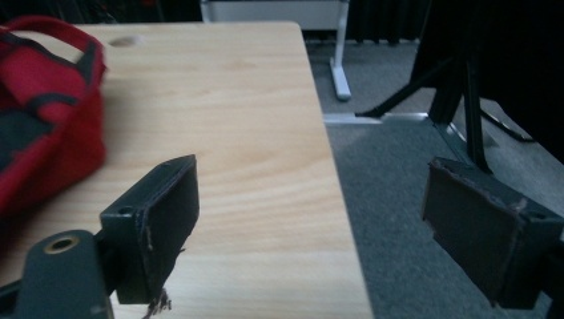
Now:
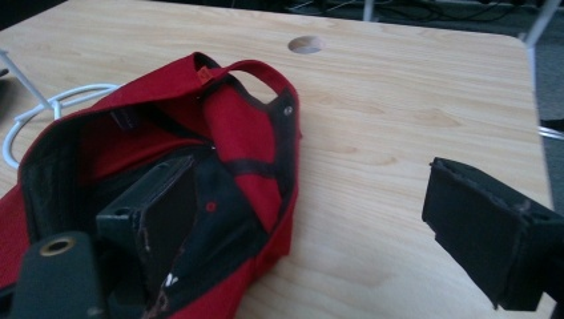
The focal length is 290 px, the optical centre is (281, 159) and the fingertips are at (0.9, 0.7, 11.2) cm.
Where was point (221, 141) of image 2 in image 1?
[18, 87]
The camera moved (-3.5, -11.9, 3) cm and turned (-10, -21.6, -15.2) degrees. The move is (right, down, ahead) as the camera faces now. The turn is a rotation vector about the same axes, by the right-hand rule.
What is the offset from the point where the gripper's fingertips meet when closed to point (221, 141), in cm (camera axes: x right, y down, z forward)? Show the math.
In image 1: (18, 87)
Lens distortion: small
Without the rotation = (18, 87) rotated by (10, 21.6, 15.2) degrees = (189, 7)
Parallax in y = 7 − 141 = -134 px
Pixels from centre = 7 − 159 = -152 px
Depth = (focal length × move down − pixels from centre × move ahead) / parallax = (290 × (-11.9) − (-152) × 3) / (-134) = (-3451 − (-456)) / (-134) = -2995 / (-134) = 22.4 cm
Right of the camera = (x − centre x) × depth / focal length = (221 − 281) × 22.4 / 290 = -4.6 cm
Down from the camera = (y − centre y) × depth / focal length = (141 − 159) × 22.4 / 290 = -1.4 cm
From the fingertips = (right, down, depth) − fingertips = (-4.6, -1.4, 22.4) − (0.9, 0.7, 11.2) = (-5.5, -2.1, 11.2) cm
Between the fingers? no
